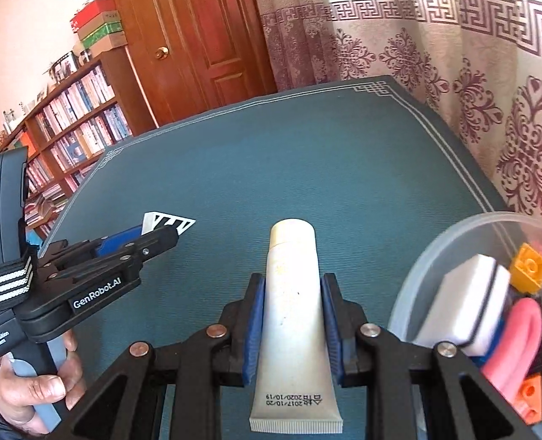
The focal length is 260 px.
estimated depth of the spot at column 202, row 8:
947 millimetres
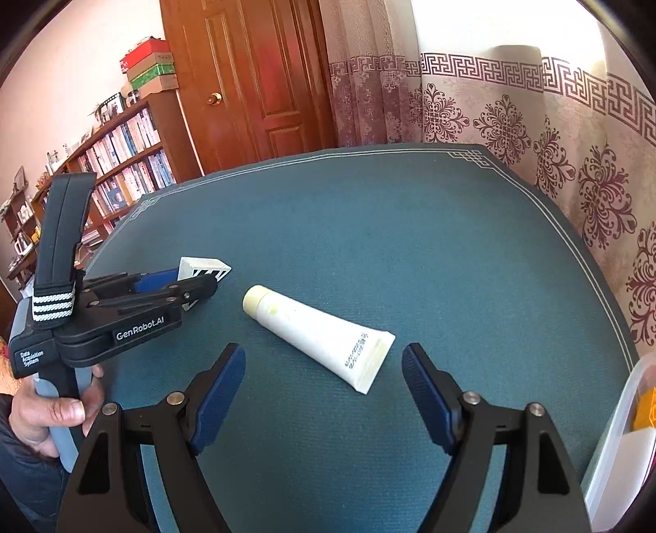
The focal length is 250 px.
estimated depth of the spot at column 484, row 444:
48 millimetres
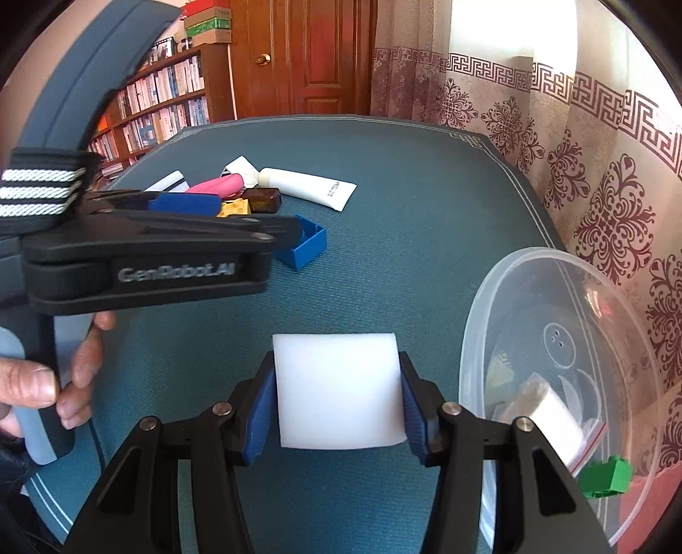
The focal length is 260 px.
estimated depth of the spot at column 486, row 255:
195 millimetres
